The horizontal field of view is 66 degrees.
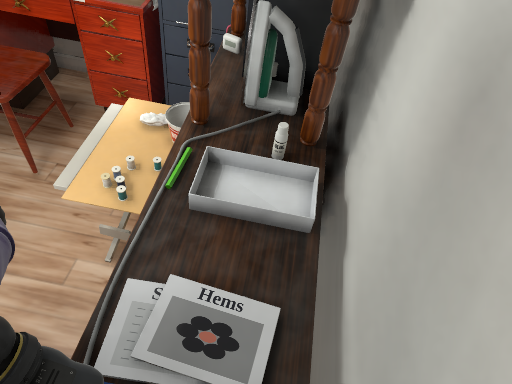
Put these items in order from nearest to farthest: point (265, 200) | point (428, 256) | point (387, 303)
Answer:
point (428, 256), point (387, 303), point (265, 200)

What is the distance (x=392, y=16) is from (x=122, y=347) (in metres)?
0.770

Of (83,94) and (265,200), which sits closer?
(265,200)

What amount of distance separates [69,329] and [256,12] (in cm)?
132.7

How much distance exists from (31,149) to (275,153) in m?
1.752

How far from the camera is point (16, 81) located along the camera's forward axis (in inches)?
68.30

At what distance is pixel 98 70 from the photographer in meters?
1.946

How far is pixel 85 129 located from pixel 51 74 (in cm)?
57.2

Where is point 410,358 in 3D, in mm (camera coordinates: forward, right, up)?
(396, 156, -169)

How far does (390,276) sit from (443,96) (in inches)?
8.95

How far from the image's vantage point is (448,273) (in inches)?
13.92

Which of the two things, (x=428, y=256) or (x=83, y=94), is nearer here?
(x=428, y=256)

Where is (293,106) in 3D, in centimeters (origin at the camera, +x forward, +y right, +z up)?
(96.7, 9.3, 21.1)

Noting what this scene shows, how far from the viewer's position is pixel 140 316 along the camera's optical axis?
1.980ft

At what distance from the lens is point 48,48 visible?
240.1 cm

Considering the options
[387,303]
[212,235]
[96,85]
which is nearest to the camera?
[387,303]

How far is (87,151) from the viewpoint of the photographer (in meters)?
1.434

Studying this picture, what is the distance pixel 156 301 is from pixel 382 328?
343mm

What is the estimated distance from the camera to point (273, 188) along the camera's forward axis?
2.686ft

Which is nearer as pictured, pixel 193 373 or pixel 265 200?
pixel 193 373

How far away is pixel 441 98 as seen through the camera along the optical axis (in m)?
0.449

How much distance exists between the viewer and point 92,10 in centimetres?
172.0

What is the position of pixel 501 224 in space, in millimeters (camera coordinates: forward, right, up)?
(290, 182, -24)
